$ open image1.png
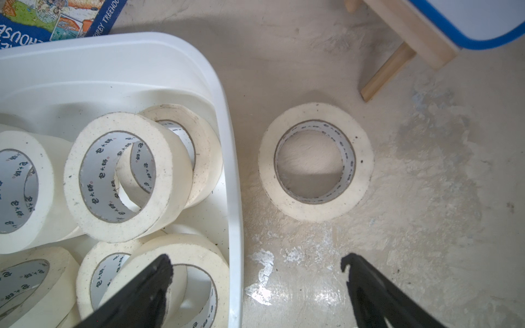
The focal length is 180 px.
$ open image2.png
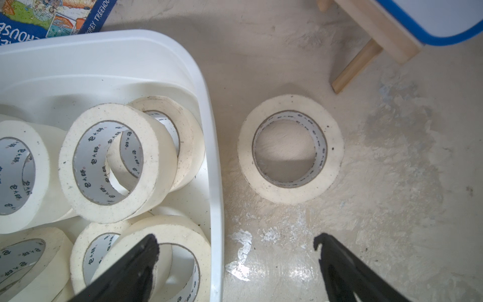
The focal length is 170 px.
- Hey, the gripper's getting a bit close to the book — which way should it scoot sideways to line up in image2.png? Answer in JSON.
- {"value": "left"}
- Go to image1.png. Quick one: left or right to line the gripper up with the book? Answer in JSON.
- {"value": "left"}
